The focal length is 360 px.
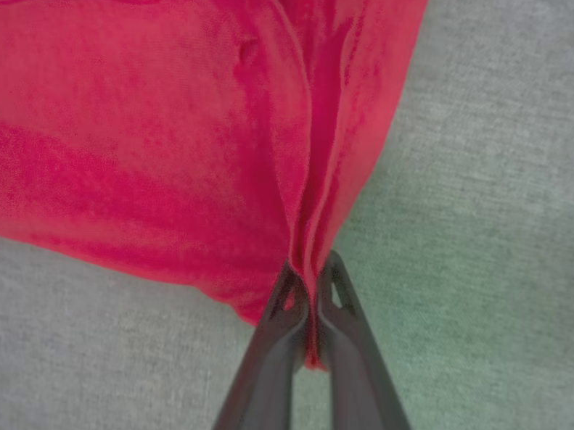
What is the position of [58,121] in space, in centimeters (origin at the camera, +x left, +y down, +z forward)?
(7.1, -2.9, 11.1)

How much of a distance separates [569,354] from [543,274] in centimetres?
2.8

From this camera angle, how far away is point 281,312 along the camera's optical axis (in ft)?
0.26

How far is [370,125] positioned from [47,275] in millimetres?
119

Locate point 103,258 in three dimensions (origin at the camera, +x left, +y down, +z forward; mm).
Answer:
(58, 14, 117)

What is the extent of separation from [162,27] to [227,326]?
9.5cm

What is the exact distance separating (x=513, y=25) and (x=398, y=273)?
83 millimetres

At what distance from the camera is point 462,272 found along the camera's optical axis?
0.11 metres

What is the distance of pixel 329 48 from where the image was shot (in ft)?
0.32

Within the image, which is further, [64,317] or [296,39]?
[64,317]

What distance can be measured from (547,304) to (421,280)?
4.0 centimetres

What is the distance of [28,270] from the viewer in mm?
127

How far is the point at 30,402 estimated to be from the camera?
0.14m

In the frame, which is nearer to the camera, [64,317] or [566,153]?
[566,153]

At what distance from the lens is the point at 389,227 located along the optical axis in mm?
109

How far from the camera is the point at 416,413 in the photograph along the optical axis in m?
0.12

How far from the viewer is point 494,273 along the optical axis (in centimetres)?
10.8

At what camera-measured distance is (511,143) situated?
0.10 meters

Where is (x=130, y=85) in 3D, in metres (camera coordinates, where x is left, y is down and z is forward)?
(0.046, -0.039, 0.107)

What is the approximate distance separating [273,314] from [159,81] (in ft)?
0.25
